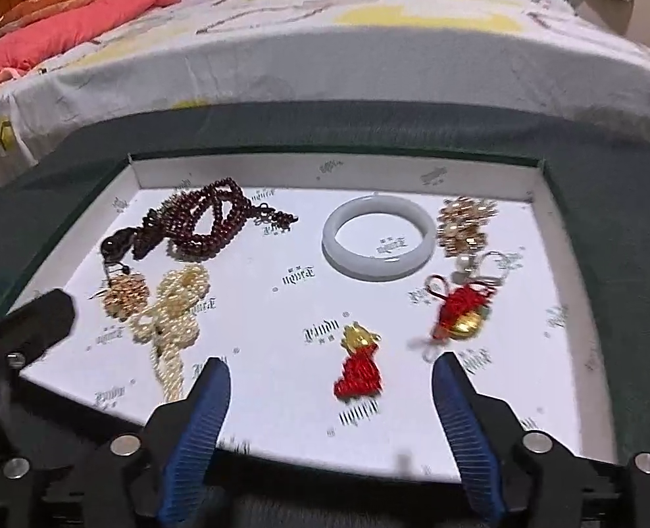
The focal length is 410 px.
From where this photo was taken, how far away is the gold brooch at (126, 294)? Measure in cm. 22.8 cm from the camera.
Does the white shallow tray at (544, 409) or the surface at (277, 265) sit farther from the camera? The surface at (277, 265) lies farther out.
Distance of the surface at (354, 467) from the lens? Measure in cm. Estimated at 15.2 cm.
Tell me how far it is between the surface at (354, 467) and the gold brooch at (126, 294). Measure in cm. About 16.8 cm apart.
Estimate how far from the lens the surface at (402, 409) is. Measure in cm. Its depth is about 16.9 cm.
